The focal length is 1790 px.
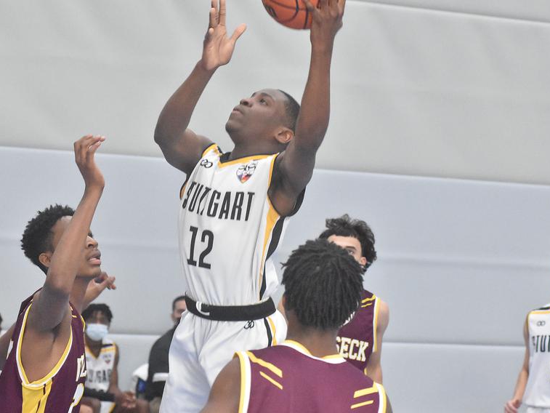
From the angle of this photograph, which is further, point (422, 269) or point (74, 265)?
point (422, 269)

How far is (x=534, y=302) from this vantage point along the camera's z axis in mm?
13248

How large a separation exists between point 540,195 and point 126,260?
335cm

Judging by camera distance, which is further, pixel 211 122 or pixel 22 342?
pixel 211 122

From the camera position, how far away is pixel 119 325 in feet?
38.9

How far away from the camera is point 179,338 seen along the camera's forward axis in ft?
20.0

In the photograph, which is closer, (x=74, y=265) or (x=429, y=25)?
(x=74, y=265)

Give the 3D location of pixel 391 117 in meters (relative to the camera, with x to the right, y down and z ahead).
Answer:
(0.84, -0.64, 12.87)

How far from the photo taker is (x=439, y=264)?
12908mm

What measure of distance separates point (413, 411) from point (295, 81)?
249 centimetres

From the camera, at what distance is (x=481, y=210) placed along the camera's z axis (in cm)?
1313

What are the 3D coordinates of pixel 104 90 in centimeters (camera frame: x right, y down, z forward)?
(-113, -77, 1186)

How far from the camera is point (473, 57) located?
13182 mm

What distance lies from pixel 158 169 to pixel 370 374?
341 cm

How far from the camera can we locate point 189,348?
6.04m

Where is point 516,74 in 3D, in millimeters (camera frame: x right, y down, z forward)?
(1798, -983, 13318)

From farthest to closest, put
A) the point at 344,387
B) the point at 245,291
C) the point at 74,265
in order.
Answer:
the point at 245,291 → the point at 74,265 → the point at 344,387

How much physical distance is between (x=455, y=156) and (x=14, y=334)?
325 inches

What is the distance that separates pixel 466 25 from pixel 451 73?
15.6 inches

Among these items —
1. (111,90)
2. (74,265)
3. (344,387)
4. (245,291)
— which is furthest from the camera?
(111,90)

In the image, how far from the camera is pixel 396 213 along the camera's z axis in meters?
12.8

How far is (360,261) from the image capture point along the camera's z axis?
8653 mm

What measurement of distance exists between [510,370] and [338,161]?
2053 millimetres
